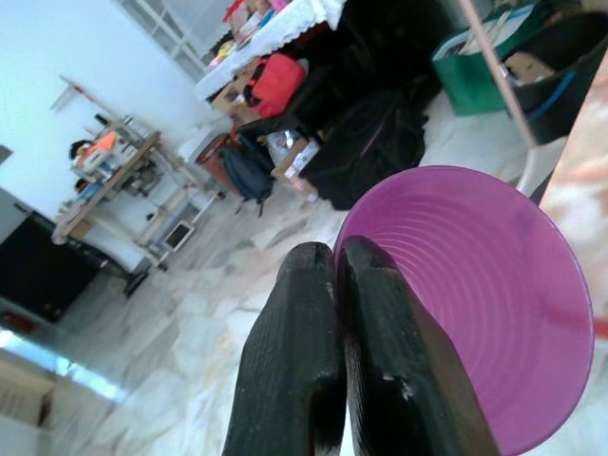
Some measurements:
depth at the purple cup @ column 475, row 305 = 5.1 inches
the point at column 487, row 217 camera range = 4.8 inches
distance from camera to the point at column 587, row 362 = 3.8 inches
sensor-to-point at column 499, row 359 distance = 4.5 inches
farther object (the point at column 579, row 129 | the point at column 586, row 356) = the point at column 579, row 129
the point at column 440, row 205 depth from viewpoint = 5.0 inches
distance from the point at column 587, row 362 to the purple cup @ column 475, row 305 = 1.4 inches
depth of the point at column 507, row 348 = 4.5 inches
